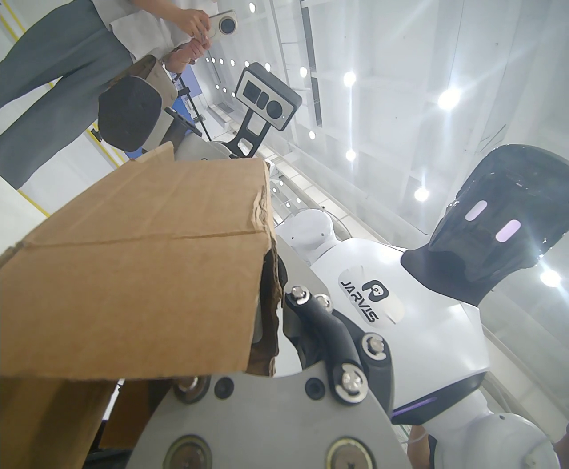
Which is nearer to us in this shot, the spot at pixel (327, 382) or the spot at pixel (220, 70)? Reply in plain English. Looks like the spot at pixel (327, 382).
Which is nearer to us in this shot, the spot at pixel (390, 160) or the spot at pixel (142, 105)? Reply in plain English. Looks like the spot at pixel (142, 105).
Which is nearer to us in this shot, the spot at pixel (386, 324) or the spot at pixel (318, 387)? Reply in plain English. Looks like the spot at pixel (318, 387).
